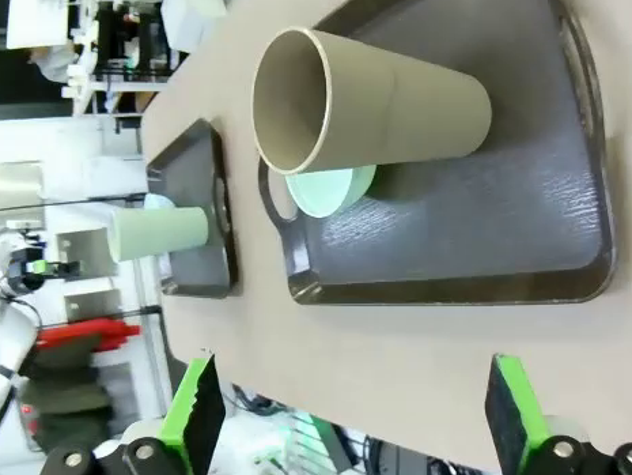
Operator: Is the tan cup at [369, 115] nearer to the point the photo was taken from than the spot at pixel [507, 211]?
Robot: yes
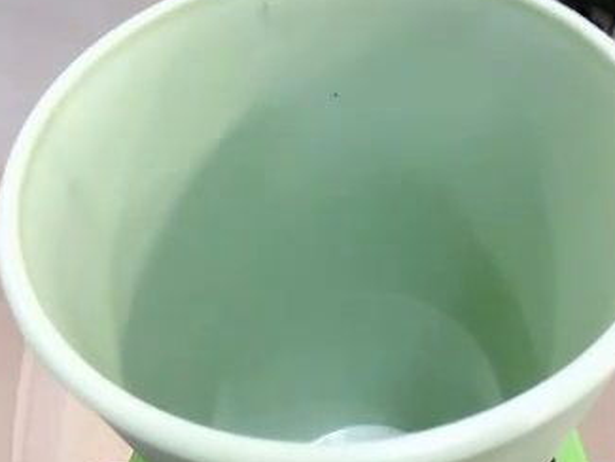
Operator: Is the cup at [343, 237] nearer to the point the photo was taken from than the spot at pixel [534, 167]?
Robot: no
